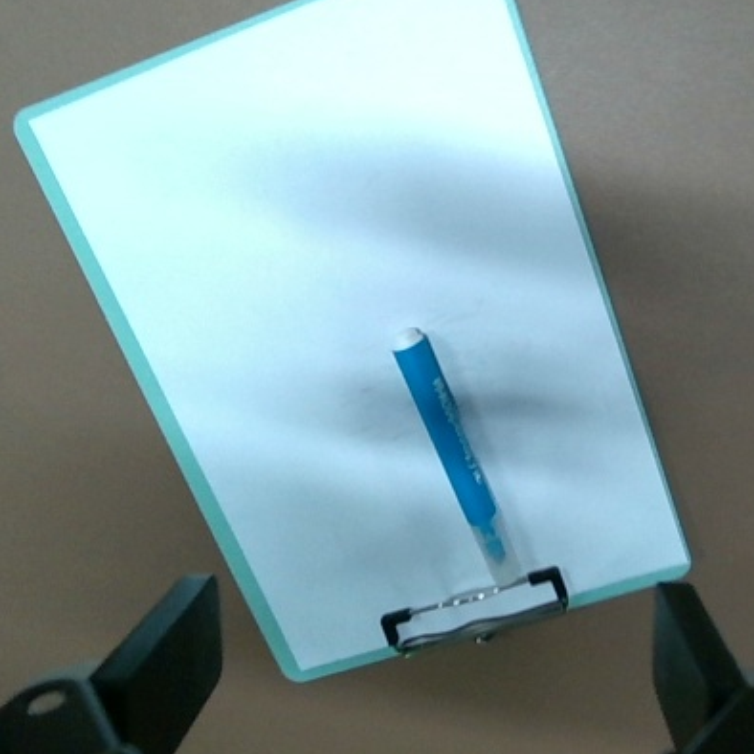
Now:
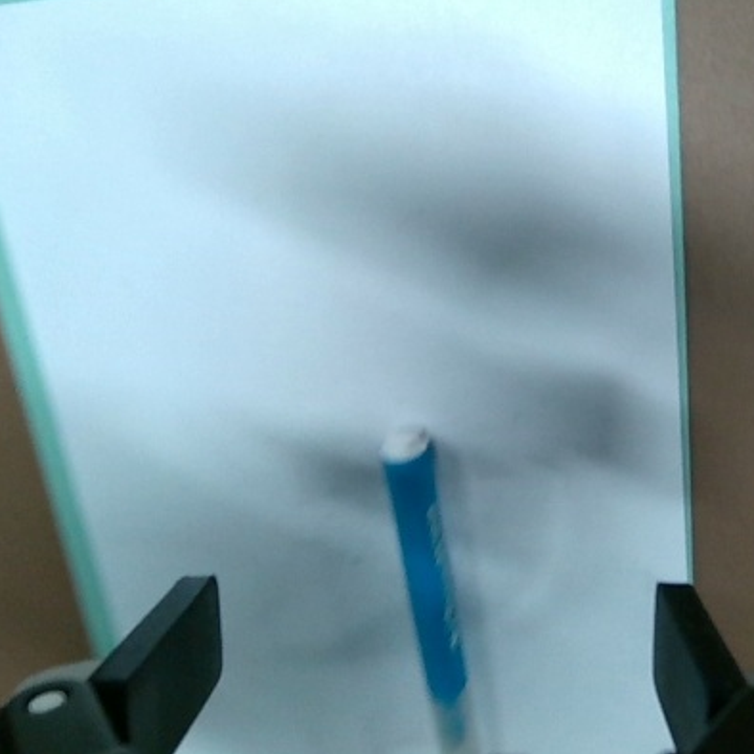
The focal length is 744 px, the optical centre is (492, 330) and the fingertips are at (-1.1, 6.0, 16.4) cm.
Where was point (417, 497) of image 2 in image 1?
[424, 374]
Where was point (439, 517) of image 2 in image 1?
[445, 386]
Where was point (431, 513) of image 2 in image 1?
[437, 383]
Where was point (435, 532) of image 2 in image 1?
[443, 398]
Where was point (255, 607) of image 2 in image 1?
[337, 513]
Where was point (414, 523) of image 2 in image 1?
[425, 393]
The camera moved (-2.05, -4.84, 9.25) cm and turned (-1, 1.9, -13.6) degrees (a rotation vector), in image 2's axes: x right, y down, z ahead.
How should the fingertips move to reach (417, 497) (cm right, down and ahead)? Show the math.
Match in image 1: (424, 374)
Lens distortion: small
With the camera's turn undone = (424, 374) rotated by (1, -1.9, 13.6) degrees = (392, 341)
Shift in y = 341 - 497 = -156 px
Pixels from centre = 341 - 330 = 11 px
Depth = (focal length * move down - pixels from centre * move ahead) / shift = (744 * (-4.84) - 11 * 9.25) / (-156) = (-3600.96 - 101.75) / (-156) = -3702.71 / (-156) = 23.7 cm
Right of the camera = (x - centre x) * depth / focal length = (417 - 492) * 23.7 / 744 = -2.4 cm
Down from the camera = (y - centre y) * depth / focal length = (497 - 330) * 23.7 / 744 = 5.3 cm
From the fingertips = (right, down, depth) - fingertips = (-2.4, 5.3, 23.7) - (-1.1, 6.0, 16.4) = (-1.3, -0.7, 7.3) cm
Between the fingers? no
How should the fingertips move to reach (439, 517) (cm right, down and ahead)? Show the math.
Match in image 1: (445, 386)
Lens distortion: small
With the camera's turn undone = (445, 386) rotated by (1, -1.9, 13.6) degrees = (410, 358)
Shift in y = 358 - 517 = -159 px
Pixels from centre = 358 - 330 = 28 px
Depth = (focal length * move down - pixels from centre * move ahead) / shift = (744 * (-4.84) - 28 * 9.25) / (-159) = (-3600.96 - 259) / (-159) = -3859.96 / (-159) = 24.3 cm
Right of the camera = (x - centre x) * depth / focal length = (439 - 492) * 24.3 / 744 = -1.7 cm
Down from the camera = (y - centre y) * depth / focal length = (517 - 330) * 24.3 / 744 = 6.1 cm
From the fingertips = (right, down, depth) - fingertips = (-1.7, 6.1, 24.3) - (-1.1, 6.0, 16.4) = (-0.6, 0.1, 7.9) cm
Between the fingers? no
